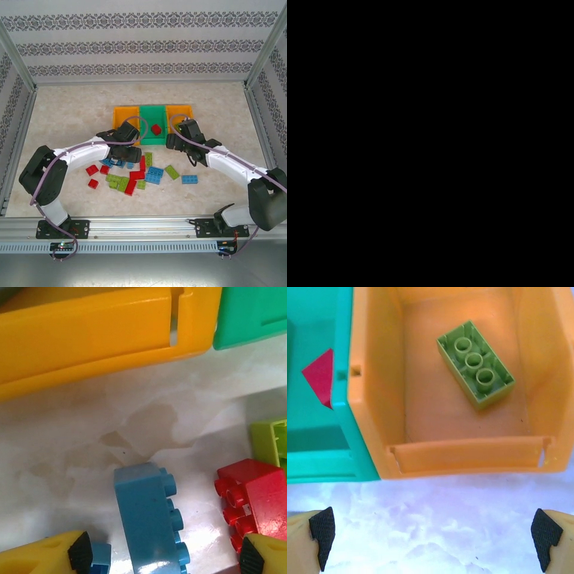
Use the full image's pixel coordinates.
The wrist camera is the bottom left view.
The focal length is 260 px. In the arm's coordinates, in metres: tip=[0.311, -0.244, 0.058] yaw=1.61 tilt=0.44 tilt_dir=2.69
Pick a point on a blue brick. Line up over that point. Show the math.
Blue brick: at (151, 541)
Going straight down, the gripper lands at: (158, 531)
Gap right in the picture ~ -0.003 m
Gap up in the picture ~ -0.004 m
Picture right, in the arm's axes = (cos(yaw), sin(yaw)) = (cos(1.61), sin(1.61)) = (-0.039, 0.999)
Picture up, in the arm's axes = (-sin(yaw), cos(yaw)) = (-0.999, -0.039)
Move = gap right * picture right + gap up * picture up = -0.003 * (-0.039, 0.999) + (-0.004) * (-0.999, -0.039) = (0.004, -0.003) m
Target = tip + move = (0.311, -0.244) + (0.004, -0.003) = (0.315, -0.247) m
Distance to move = sqrt(0.004**2 + (-0.003)**2) = 0.005 m
Lined up before moving (within 0.02 m)? 0.005 < 0.02, so yes
